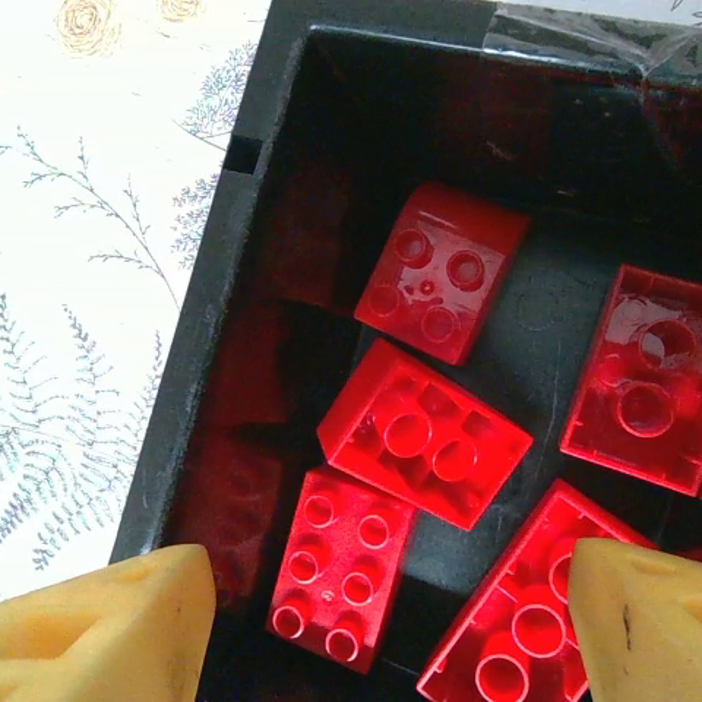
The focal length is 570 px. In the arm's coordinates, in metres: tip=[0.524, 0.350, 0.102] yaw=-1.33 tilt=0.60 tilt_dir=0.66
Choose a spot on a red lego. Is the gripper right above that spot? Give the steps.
Red lego: pixel (404, 430)
Where the gripper would land: (448, 508)
Gap right in the picture ≈ -0.011 m
Gap up in the picture ≈ 0.020 m
Picture right, in the arm's axes = (cos(yaw), sin(yaw)) = (cos(-1.33), sin(-1.33)) = (0.238, -0.971)
Picture up, in the arm's axes = (-sin(yaw), cos(yaw)) = (0.971, 0.238)
Move = gap right × picture right + gap up × picture up = -0.011 × (0.238, -0.971) + 0.020 × (0.971, 0.238) = (0.017, 0.015) m
Goal = tip + move = (0.524, 0.350) + (0.017, 0.015) = (0.541, 0.365) m
Distance to move = √(0.017² + 0.015²) = 0.023 m
Lined up (within 0.02 m)? 0.023 ≥ 0.02, so no
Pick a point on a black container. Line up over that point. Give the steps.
Black container: pixel (677, 152)
Where the gripper would land: (448, 508)
Gap right in the picture ≈ 0.052 m
Gap up in the picture ≈ 0.073 m
Picture right, in the arm's axes = (cos(yaw), sin(yaw)) = (cos(-1.33), sin(-1.33)) = (0.238, -0.971)
Picture up, in the arm's axes = (-sin(yaw), cos(yaw)) = (0.971, 0.238)
Move = gap right × picture right + gap up × picture up = 0.052 × (0.238, -0.971) + 0.073 × (0.971, 0.238) = (0.083, -0.033) m
Goal = tip + move = (0.524, 0.350) + (0.083, -0.033) = (0.607, 0.317) m
Distance to move = √(0.083² + (-0.033)²) = 0.089 m
Lined up before moving (within 0.02 m)? 0.089 ≥ 0.02, so no
